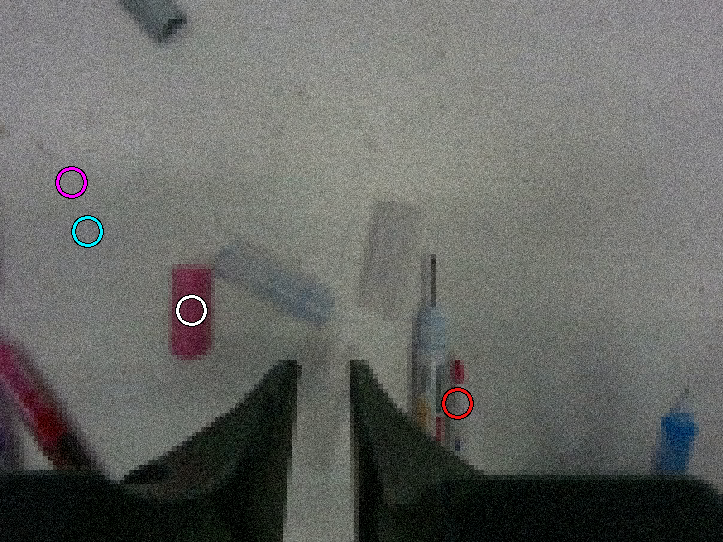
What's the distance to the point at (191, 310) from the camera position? 17 cm
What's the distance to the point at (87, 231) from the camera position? 16 cm
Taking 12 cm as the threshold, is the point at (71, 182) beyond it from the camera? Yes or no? yes
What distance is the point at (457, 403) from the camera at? 20 cm
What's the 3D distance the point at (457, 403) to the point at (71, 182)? 16 cm
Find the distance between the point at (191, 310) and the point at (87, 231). 4 cm
